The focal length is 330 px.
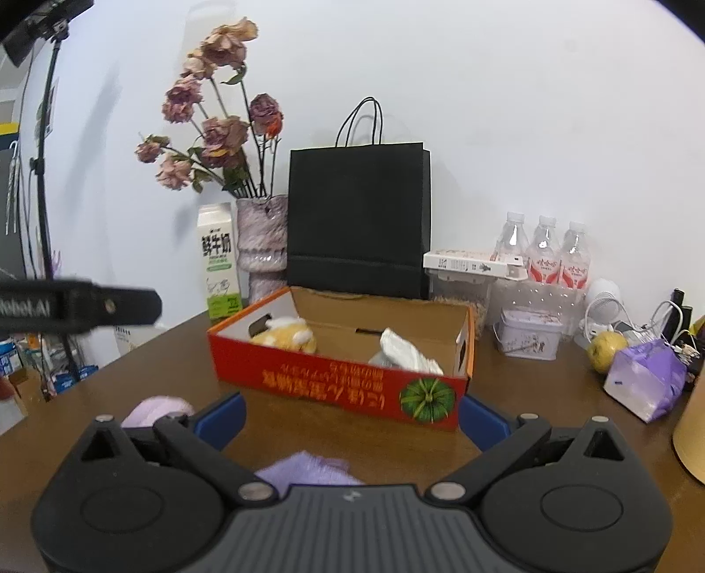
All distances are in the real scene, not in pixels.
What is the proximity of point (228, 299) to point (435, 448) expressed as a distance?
0.51 metres

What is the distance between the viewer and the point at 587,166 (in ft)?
1.47

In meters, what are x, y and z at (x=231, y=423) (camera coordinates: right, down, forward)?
(-0.044, 0.038, 0.110)

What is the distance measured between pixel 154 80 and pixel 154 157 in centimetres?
44.8

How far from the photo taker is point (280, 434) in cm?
33.1

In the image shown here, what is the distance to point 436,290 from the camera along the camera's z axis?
53.7 cm

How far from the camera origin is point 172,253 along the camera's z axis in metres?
0.86

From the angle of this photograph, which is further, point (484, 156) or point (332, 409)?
point (484, 156)

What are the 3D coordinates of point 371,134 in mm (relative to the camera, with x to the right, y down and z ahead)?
(35, -364, 576)

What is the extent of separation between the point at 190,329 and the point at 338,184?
393 millimetres

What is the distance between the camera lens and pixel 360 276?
56.2 cm

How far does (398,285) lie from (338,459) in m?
0.32

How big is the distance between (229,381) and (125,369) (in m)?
0.20

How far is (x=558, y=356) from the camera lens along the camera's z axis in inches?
18.99

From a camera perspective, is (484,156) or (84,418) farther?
(484,156)

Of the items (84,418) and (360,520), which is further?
(84,418)

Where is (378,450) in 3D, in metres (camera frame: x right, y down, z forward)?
(0.025, 0.133, 0.311)

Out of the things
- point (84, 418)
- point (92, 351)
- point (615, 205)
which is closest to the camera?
point (84, 418)

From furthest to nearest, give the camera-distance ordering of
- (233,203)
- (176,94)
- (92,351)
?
(92,351), (233,203), (176,94)

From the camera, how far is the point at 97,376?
412 millimetres

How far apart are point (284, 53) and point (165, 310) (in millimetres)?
844

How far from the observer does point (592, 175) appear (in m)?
0.45

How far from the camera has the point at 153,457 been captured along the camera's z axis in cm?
7.3
